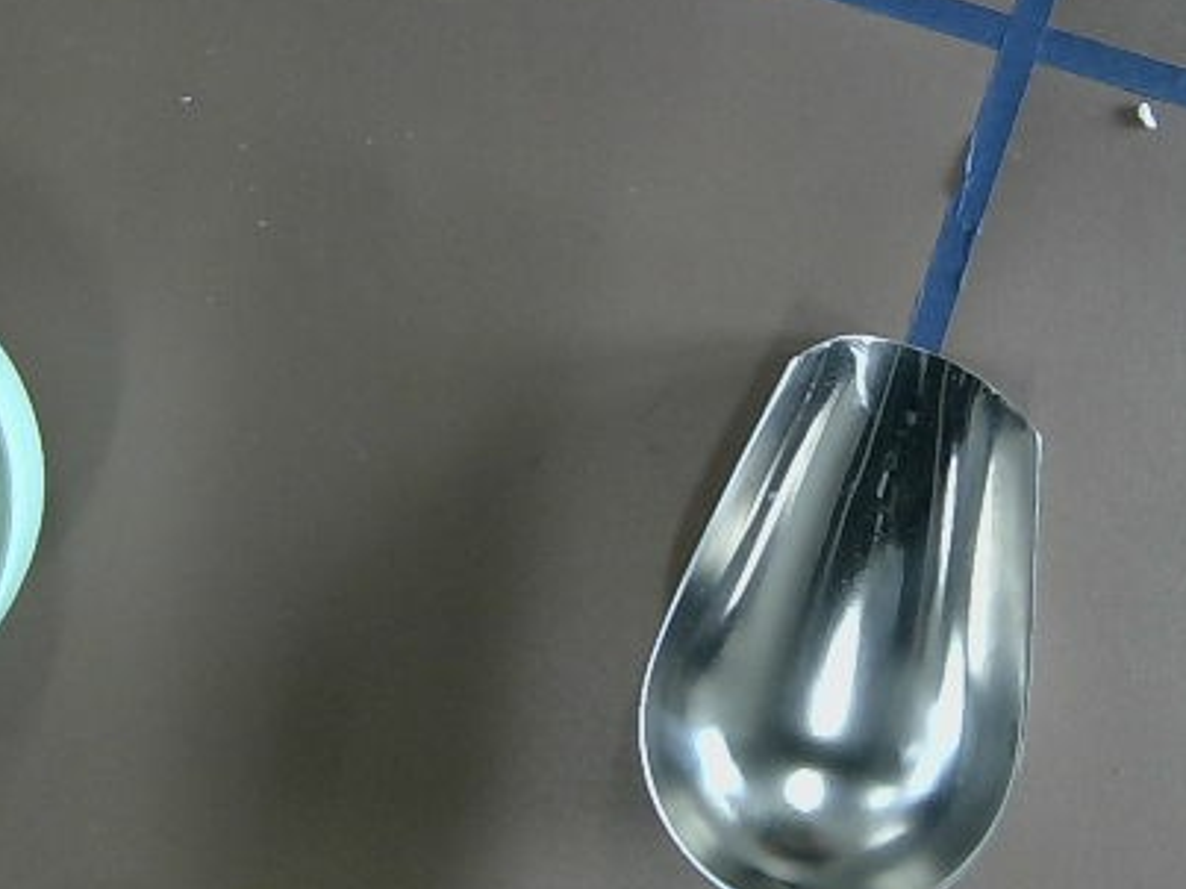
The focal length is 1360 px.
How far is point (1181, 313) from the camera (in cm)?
37.4
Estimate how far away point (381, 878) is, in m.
0.39
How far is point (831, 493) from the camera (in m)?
0.37
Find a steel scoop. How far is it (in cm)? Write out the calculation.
Pixel: (834, 696)
Endpoints: (646, 682), (1020, 727)
Apparent size = sqrt((1020 - 646)^2 + (727 - 682)^2) = 377 px
Actual size ≈ 10.2 cm
Depth = focal length * actual size / apparent size = 1360 * 10.2 / 377 = 36.8 cm
